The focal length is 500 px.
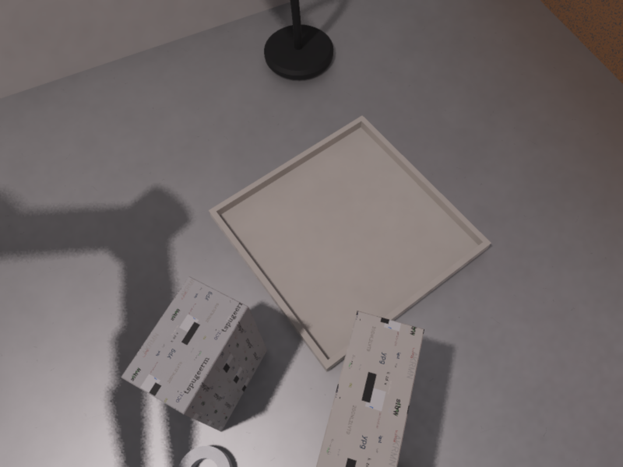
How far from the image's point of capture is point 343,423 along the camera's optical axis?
0.381 m

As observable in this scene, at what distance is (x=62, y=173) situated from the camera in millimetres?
706

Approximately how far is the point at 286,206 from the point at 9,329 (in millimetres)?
373

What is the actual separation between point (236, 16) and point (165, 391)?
65.1cm

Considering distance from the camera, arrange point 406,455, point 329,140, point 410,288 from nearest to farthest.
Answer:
point 406,455, point 410,288, point 329,140

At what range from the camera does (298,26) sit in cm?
73.9

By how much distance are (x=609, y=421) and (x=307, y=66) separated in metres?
0.611

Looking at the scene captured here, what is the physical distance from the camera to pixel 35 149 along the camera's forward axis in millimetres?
726

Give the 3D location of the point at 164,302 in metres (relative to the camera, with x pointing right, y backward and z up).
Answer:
(-0.183, -0.617, -0.086)

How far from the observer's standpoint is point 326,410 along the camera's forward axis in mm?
556

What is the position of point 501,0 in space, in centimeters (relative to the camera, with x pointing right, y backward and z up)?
(32.3, -84.5, 39.7)

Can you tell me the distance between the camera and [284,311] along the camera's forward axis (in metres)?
0.590

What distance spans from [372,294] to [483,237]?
161mm

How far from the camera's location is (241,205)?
673 mm

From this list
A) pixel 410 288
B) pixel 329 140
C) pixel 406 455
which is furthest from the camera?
pixel 329 140

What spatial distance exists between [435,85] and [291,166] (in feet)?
0.881

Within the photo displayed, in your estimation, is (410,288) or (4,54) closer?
(410,288)

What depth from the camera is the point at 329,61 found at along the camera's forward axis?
77.3 centimetres

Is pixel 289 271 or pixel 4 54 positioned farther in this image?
pixel 4 54

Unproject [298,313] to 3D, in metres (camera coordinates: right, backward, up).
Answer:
(-0.016, -0.604, -0.097)

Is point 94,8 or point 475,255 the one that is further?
point 94,8

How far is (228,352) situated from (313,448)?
0.178 m

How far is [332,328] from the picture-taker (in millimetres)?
594
